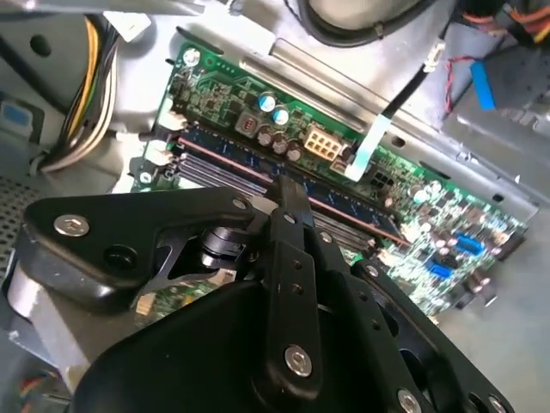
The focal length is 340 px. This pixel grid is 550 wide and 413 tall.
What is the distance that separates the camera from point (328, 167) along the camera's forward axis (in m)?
0.196

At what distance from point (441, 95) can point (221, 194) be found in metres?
0.154

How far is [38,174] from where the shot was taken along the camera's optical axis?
0.574ft

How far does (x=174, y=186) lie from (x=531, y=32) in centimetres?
17.9

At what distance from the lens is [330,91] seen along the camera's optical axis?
0.615 ft

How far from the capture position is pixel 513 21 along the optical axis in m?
0.128

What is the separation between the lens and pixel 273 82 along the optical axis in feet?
0.586

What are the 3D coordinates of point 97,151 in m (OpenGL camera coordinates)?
(-0.103, 0.032, -0.198)

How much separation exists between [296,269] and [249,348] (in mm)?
26

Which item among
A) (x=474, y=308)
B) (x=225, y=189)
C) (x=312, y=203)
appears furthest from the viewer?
(x=474, y=308)

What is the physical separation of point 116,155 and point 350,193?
0.140 m

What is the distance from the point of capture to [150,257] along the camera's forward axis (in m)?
0.073

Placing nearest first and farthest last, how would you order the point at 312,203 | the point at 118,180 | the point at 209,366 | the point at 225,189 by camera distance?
the point at 209,366 → the point at 225,189 → the point at 312,203 → the point at 118,180

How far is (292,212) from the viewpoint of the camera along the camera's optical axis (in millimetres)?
125

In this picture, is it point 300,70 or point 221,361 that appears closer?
point 221,361

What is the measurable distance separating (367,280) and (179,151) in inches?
4.73

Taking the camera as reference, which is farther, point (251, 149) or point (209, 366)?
point (251, 149)

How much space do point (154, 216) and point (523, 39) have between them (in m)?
0.146

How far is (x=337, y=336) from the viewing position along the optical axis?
82 mm

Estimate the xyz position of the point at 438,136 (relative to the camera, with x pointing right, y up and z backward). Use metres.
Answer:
(0.101, 0.043, -0.207)

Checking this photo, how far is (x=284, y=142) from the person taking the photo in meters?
0.177

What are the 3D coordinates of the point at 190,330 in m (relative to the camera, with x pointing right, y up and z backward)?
(-0.017, -0.025, -0.067)

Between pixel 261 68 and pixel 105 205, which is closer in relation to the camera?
pixel 105 205
